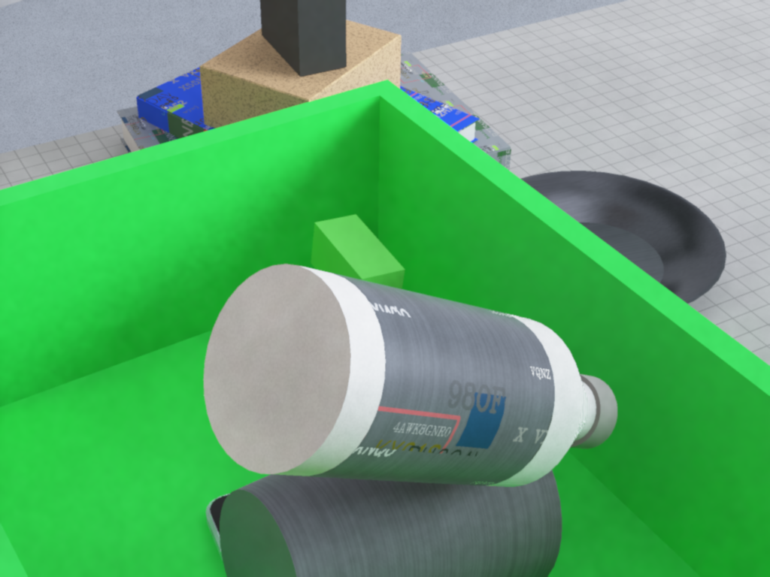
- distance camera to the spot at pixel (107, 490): 59.3 cm
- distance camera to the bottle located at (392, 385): 36.8 cm
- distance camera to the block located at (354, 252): 59.5 cm
